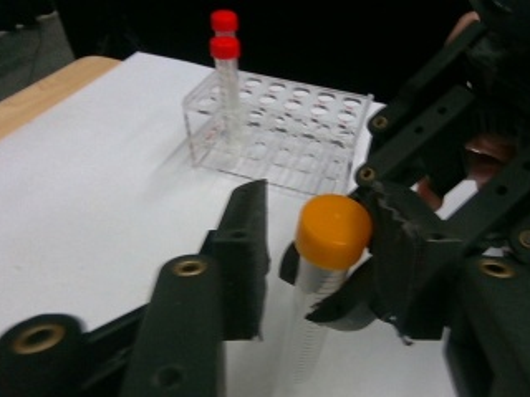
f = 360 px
the red cap at [224, 45] vs the orange cap at [333, 230] farther: red cap
breadth of the orange cap at [333, 230] (metres): 0.02
